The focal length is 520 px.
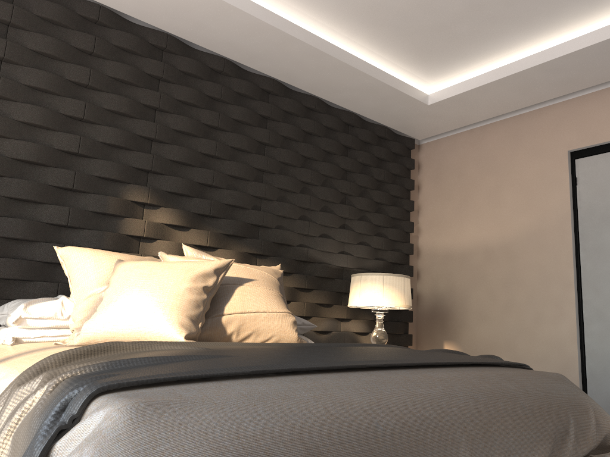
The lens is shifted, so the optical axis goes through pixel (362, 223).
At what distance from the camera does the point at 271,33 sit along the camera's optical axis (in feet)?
10.7

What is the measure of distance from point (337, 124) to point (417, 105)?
2.16 ft

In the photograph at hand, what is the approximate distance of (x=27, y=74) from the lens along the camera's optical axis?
271 centimetres

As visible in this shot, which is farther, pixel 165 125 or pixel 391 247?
pixel 391 247

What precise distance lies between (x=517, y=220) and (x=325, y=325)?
172 centimetres

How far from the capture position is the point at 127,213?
9.80ft

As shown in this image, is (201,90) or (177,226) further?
(201,90)

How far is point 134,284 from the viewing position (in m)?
2.02

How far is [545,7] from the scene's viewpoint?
3.20 m

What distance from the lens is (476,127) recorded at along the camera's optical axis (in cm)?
461

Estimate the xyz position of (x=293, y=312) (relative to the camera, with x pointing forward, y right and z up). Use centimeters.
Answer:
(371, -49, -63)

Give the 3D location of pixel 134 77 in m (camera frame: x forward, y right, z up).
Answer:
(3.10, -1.34, 0.86)

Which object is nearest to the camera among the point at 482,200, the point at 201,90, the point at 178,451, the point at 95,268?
the point at 178,451

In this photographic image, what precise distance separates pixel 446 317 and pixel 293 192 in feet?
5.70

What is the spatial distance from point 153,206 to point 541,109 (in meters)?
2.98

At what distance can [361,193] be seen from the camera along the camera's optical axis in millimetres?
4364

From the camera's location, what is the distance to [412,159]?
15.9ft

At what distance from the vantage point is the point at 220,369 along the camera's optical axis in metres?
1.22

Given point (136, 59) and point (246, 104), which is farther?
point (246, 104)

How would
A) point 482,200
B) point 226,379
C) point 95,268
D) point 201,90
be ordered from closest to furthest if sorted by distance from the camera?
1. point 226,379
2. point 95,268
3. point 201,90
4. point 482,200

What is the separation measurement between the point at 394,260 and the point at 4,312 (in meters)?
2.85

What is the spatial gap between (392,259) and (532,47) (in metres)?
1.99

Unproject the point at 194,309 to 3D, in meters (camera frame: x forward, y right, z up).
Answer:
(2.01, -0.64, -0.33)
